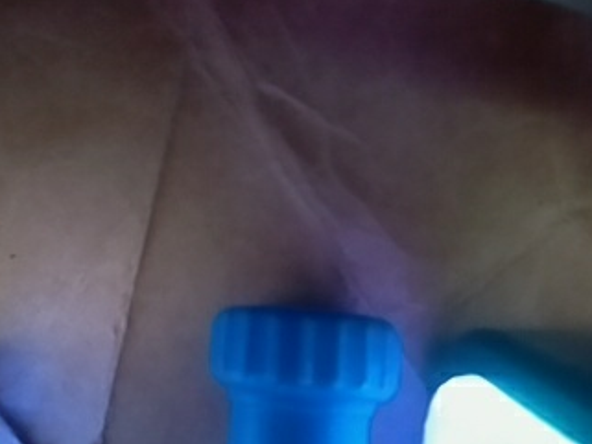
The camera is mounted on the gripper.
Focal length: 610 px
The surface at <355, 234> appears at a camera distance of 8.7 cm.
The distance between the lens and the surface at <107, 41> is 7.9 cm.
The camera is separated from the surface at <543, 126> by 9.2 cm.
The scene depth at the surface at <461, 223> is 9.0 cm.
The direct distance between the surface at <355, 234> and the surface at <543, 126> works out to 3.2 cm.
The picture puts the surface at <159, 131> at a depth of 7.8 cm.
